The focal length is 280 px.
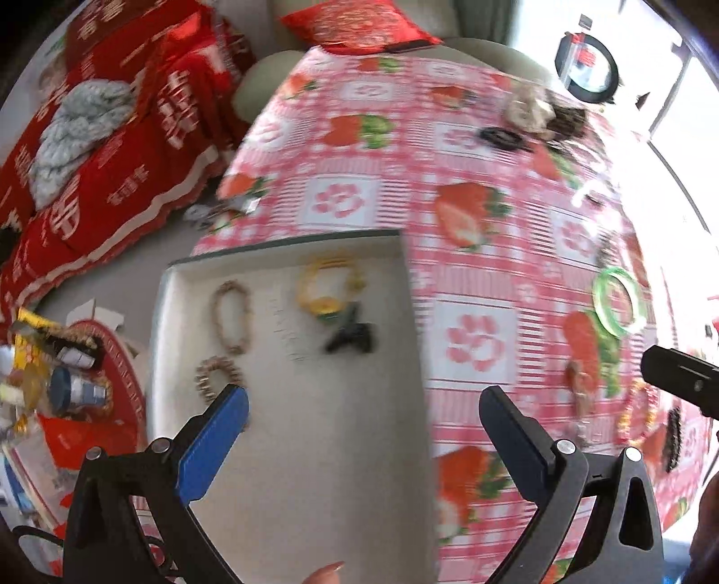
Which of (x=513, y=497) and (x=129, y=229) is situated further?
(x=129, y=229)

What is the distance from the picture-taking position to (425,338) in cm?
20.4

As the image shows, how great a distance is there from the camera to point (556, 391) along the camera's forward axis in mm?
180

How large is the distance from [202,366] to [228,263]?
88 millimetres

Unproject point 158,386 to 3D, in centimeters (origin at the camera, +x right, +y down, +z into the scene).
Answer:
(-16.6, 6.4, 17.5)

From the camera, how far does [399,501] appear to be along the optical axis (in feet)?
0.525

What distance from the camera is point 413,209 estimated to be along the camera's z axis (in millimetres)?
243

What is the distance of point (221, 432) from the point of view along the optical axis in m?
0.084

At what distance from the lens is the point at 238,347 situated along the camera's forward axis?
20.2cm

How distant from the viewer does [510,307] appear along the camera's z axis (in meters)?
0.206

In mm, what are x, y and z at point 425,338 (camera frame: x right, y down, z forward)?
(47, 23, 204)

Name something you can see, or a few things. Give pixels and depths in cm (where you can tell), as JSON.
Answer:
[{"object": "coil tie", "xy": [215, 375]}, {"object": "tray", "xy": [287, 471], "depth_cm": 17.1}]

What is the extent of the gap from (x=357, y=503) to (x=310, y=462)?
1.79 inches

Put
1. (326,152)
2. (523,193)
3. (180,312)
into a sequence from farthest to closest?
(326,152)
(523,193)
(180,312)

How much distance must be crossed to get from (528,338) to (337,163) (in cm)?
25.3

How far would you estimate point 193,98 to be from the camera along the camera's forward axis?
52.7 cm

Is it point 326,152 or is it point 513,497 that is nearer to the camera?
point 513,497

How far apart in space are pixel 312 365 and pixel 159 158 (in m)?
0.942
